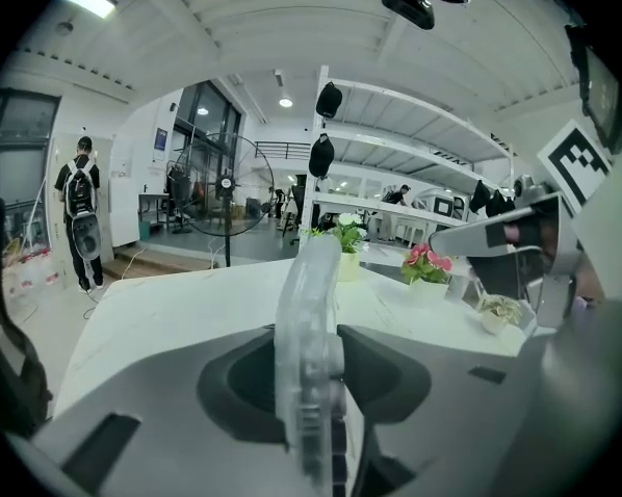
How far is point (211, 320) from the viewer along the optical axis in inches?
8.29

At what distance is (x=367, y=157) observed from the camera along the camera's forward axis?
1.180 meters

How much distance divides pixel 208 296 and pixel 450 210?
1.724 meters

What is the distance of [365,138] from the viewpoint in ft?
2.783

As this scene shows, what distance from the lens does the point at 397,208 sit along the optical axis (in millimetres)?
963

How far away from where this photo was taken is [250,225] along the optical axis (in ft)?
3.924

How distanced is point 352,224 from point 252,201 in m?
1.005

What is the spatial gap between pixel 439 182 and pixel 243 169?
6.280 feet

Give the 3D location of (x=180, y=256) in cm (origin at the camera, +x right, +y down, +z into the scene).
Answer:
(-172.1, 9.5, 171.6)

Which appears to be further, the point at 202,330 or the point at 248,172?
the point at 248,172

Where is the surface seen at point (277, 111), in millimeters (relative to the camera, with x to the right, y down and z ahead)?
(-1499, -6084, 5600)

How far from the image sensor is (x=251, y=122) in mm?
5513

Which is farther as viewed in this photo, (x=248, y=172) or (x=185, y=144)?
(x=185, y=144)

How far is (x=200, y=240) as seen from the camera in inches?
89.22

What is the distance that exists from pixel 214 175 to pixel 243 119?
6573 millimetres

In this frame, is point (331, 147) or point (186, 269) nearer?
point (331, 147)

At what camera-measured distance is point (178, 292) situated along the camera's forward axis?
259 mm
